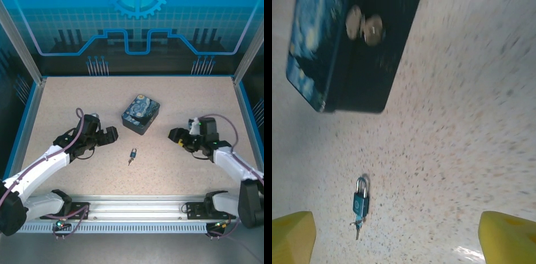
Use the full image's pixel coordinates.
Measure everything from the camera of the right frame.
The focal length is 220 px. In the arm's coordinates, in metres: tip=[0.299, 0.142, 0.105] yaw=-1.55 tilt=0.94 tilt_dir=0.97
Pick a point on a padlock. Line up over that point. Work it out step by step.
Padlock: at (361, 202)
Going straight down, the gripper lands at: (500, 188)
Error right in the image ~ -0.167 m
Error up in the image ~ -0.038 m
Image right, in the arm's axes = (cos(yaw), sin(yaw)) = (cos(-1.55), sin(-1.55)) = (0.021, -1.000)
Image up, in the arm's axes = (-sin(yaw), cos(yaw)) = (1.000, 0.021)
Move = error right * image right + error up * image up = -0.167 * (0.021, -1.000) + (-0.038) * (1.000, 0.021) = (-0.042, 0.166) m
Goal = tip + move = (0.299, 0.142) + (-0.042, 0.166) = (0.257, 0.308) m
Length of the move = sqrt((-0.042)**2 + 0.166**2) = 0.171 m
Lined up before the move (within 0.02 m)? 0.171 >= 0.02, so no
